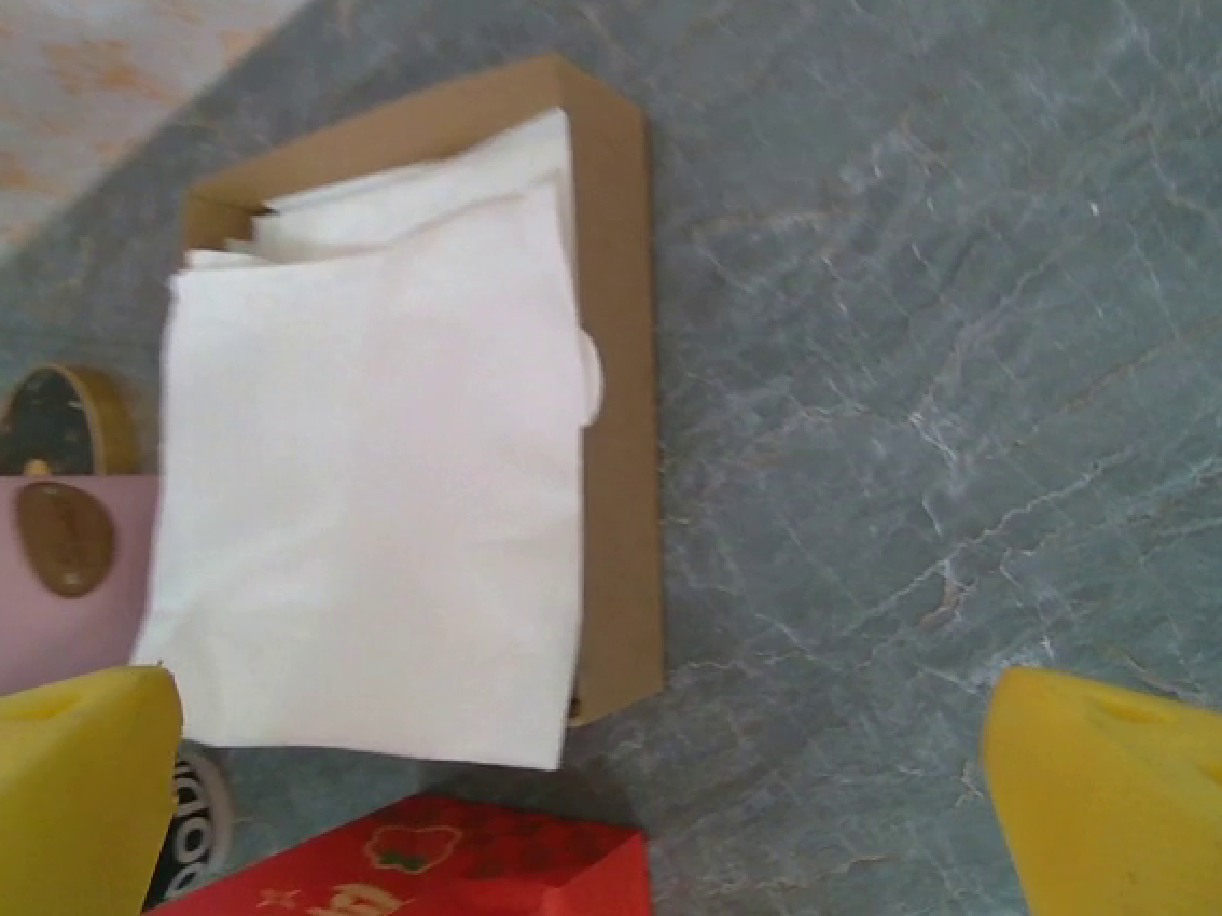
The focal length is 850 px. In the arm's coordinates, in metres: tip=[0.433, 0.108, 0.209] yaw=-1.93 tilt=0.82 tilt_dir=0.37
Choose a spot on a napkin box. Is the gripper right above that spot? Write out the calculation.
Napkin box: pixel (451, 117)
Where the gripper would land: (957, 575)
Error right in the image: about -0.159 m
Error up in the image: about 0.166 m
Image right, in the arm's axes = (cos(yaw), sin(yaw)) = (cos(-1.93), sin(-1.93)) = (-0.352, -0.936)
Image up, in the arm's axes = (-sin(yaw), cos(yaw)) = (0.936, -0.352)
Move = error right * image right + error up * image up = -0.159 * (-0.352, -0.936) + 0.166 * (0.936, -0.352) = (0.211, 0.090) m
New position = tip + move = (0.433, 0.108) + (0.211, 0.090) = (0.644, 0.198) m
Distance to move = sqrt(0.211^2 + 0.090^2) = 0.229 m
Lined up (within 0.02 m)? 0.229 >= 0.02, so no
